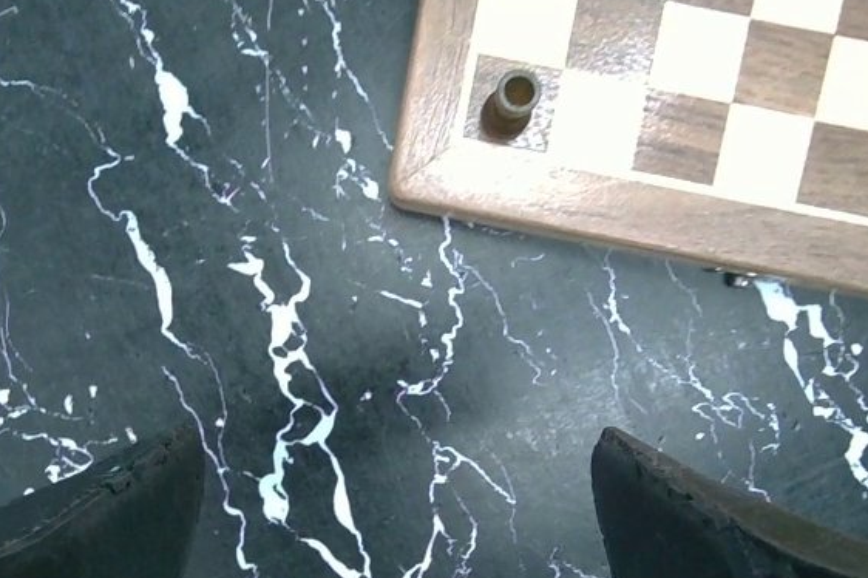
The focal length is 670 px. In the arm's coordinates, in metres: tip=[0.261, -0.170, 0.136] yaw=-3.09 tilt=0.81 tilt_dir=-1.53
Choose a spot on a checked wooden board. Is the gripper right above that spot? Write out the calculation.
Checked wooden board: at (752, 105)
Going straight down, the gripper lands at: (399, 382)
Gap right in the picture ≈ 0.126 m
Gap up in the picture ≈ 0.102 m
Picture right, in the arm's axes = (cos(yaw), sin(yaw)) = (cos(-3.09), sin(-3.09)) = (-0.999, -0.052)
Picture up, in the arm's axes = (-sin(yaw), cos(yaw)) = (0.052, -0.999)
Move = gap right × picture right + gap up × picture up = 0.126 × (-0.999, -0.052) + 0.102 × (0.052, -0.999) = (-0.121, -0.108) m
Goal = tip + move = (0.261, -0.170) + (-0.121, -0.108) = (0.140, -0.278) m
Length of the move = √((-0.121)² + (-0.108)²) = 0.162 m
Lined up (within 0.02 m)? 0.162 ≥ 0.02, so no
